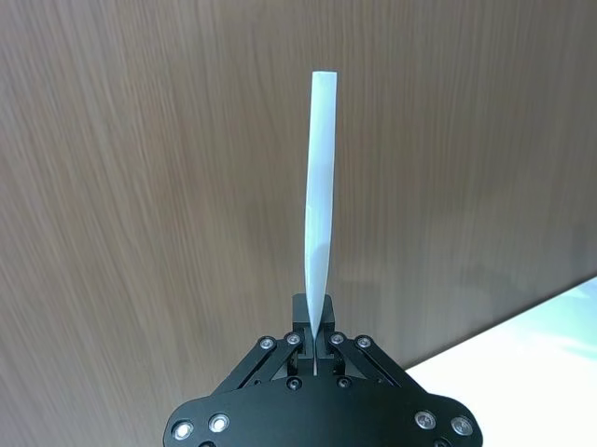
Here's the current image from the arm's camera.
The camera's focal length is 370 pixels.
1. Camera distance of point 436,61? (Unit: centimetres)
Depth: 31.6 cm.
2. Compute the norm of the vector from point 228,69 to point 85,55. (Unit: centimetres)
~8.4 cm
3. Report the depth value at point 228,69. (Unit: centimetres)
It's roughly 24.5 cm from the lens.
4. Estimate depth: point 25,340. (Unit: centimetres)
24.6 cm.
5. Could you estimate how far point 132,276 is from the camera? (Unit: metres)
0.264 m from the camera.
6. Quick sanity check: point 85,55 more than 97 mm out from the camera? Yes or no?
yes
